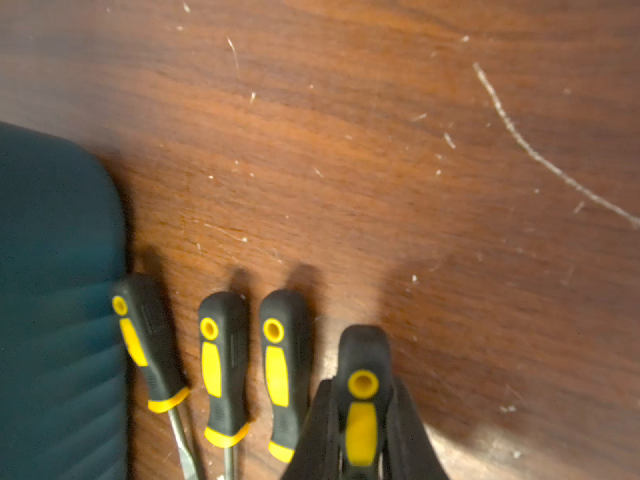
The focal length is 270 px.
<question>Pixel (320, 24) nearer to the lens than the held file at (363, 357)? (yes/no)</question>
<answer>No</answer>
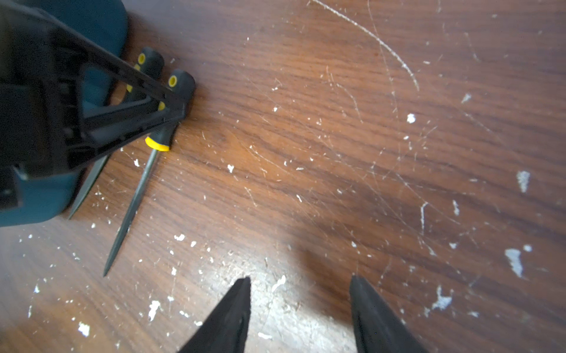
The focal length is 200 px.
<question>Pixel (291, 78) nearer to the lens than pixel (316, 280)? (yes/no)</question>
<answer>No</answer>
